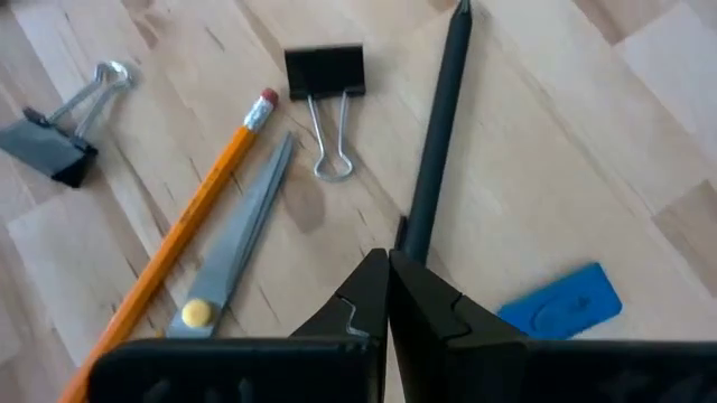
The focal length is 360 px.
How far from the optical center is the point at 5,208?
14.8cm

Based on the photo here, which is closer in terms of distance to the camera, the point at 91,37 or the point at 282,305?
the point at 282,305

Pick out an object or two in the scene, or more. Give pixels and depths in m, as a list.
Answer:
- long black pen [440,133]: 0.149 m
- small flat blue block [560,302]: 0.137 m
- pink eraser [269,96]: 0.150 m

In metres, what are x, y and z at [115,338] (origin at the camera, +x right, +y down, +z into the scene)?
(-0.093, 0.051, 0.137)

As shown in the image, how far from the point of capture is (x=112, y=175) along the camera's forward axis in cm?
15.0

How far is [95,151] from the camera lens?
0.495 ft

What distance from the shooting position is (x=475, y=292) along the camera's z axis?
0.142 m

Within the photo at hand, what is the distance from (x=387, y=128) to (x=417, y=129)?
1.3 cm

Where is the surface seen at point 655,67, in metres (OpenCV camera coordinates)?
(0.129, -0.060, 0.157)

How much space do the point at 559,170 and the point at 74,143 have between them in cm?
20.1

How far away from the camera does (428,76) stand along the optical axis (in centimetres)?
15.7

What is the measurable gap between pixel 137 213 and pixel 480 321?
14.1 cm

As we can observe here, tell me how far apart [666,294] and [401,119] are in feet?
0.413

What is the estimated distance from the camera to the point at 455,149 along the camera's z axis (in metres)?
0.151

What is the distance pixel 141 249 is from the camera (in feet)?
0.474

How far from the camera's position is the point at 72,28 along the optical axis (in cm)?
16.2
